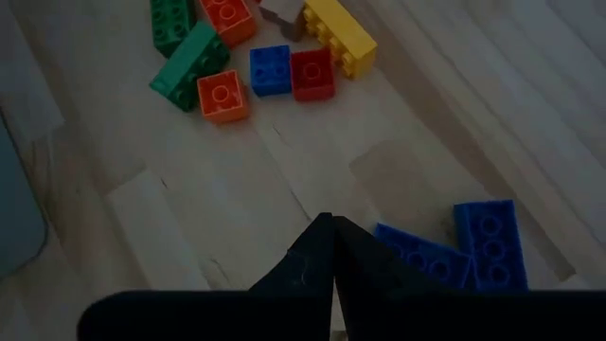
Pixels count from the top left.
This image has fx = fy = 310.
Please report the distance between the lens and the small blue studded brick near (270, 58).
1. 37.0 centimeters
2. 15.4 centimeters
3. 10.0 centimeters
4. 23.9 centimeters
4
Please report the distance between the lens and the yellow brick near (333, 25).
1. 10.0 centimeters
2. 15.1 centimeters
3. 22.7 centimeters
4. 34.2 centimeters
3
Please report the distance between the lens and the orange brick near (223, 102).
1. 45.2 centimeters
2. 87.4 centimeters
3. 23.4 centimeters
3
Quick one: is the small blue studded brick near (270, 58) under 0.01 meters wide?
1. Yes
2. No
2
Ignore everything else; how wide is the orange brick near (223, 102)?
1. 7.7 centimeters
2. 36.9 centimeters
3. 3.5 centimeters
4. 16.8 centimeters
3
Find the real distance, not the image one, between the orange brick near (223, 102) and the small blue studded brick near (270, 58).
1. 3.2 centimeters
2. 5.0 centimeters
2
